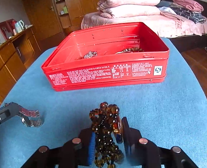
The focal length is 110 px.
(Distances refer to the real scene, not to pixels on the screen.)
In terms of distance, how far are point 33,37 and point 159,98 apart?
2391mm

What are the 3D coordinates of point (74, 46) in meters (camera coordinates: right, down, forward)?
(-0.102, -0.135, 0.371)

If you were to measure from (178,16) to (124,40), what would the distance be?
1234 millimetres

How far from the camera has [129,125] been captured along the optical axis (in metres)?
0.150

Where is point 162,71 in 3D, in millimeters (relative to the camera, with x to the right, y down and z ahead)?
(106, -25, 182)

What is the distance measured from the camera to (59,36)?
9.826ft

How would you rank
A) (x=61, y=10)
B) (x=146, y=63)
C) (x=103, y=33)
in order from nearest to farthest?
1. (x=146, y=63)
2. (x=103, y=33)
3. (x=61, y=10)

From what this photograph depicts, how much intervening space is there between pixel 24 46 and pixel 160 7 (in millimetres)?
2290

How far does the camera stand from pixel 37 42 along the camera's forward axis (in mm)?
1968

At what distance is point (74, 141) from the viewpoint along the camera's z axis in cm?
7.4

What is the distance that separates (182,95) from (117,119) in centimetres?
14.7

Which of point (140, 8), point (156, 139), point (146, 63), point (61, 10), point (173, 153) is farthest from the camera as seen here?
point (61, 10)

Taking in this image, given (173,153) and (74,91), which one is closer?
(173,153)

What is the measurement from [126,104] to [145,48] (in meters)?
0.210

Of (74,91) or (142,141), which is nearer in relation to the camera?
(142,141)

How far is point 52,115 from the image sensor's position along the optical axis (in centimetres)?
19.3

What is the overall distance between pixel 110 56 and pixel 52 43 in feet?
9.920

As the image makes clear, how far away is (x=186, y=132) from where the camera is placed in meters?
0.117

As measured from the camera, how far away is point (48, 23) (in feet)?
9.961

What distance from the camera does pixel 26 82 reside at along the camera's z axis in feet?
1.039

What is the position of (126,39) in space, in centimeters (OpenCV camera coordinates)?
(8.0, -15.8, 36.5)

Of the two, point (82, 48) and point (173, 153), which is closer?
point (173, 153)

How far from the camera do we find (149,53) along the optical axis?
6.36 inches
